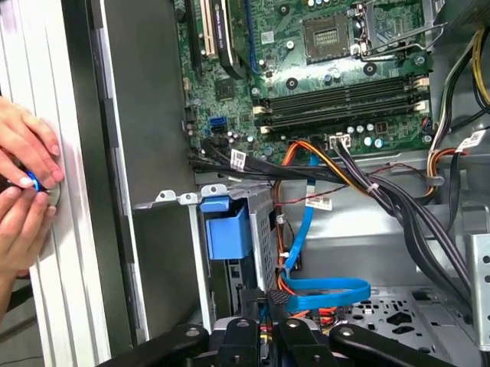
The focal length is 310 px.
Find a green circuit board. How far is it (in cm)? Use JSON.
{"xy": [215, 95], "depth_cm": 33.3}
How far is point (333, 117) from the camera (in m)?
0.28
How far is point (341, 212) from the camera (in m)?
0.33
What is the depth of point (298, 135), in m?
0.31
